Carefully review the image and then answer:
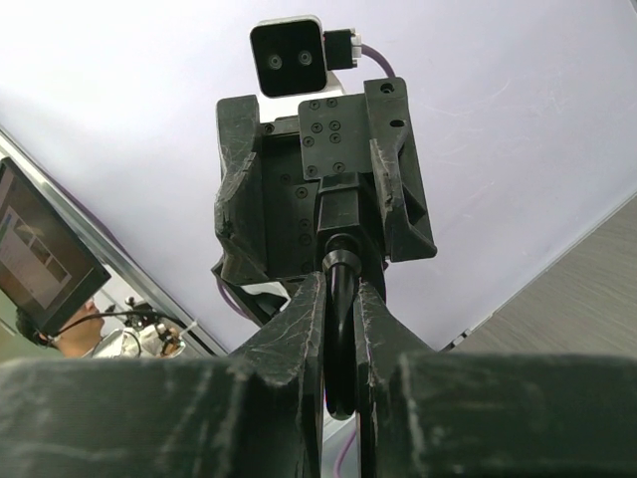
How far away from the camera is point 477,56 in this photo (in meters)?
0.745

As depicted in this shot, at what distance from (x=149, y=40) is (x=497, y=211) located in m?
0.667

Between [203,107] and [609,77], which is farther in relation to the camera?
[609,77]

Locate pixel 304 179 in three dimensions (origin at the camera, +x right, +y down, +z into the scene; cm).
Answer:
(-0.7, -3.1, 22.8)

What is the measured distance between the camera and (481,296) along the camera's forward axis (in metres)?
0.826

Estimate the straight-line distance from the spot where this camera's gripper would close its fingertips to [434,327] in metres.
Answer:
0.731

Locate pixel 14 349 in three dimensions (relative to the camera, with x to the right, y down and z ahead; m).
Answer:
(-2.679, 0.973, 3.970)

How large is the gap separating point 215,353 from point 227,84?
18.04 inches

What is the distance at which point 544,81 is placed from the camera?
30.12 inches

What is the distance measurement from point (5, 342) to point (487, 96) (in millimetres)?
4555

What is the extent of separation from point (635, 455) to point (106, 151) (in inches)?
30.95

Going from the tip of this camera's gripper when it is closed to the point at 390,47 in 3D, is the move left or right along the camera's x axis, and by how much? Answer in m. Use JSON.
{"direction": "right", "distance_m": 0.117}

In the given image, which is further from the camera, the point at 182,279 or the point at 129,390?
the point at 182,279

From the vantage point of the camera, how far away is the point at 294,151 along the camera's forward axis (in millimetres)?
243

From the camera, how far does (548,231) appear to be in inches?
32.15

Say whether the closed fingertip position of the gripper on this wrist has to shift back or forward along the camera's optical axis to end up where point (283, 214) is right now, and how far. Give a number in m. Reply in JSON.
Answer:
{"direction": "forward", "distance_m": 0.076}

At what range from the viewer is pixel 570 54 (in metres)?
0.761

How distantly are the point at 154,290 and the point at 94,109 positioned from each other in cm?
30.4

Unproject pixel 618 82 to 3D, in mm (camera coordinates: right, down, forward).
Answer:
(576, -301, 778)

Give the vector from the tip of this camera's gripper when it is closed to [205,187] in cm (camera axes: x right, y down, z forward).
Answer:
(-19.5, -10.3, 58.4)

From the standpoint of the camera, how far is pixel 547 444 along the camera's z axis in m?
0.029

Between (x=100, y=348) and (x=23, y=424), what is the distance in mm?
728

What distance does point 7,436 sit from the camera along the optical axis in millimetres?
32

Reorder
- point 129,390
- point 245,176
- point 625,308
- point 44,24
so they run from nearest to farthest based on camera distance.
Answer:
1. point 129,390
2. point 245,176
3. point 625,308
4. point 44,24

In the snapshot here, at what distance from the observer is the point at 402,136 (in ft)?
0.683

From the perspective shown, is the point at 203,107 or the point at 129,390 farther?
the point at 203,107

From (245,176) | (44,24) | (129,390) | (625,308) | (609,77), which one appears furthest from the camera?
(609,77)
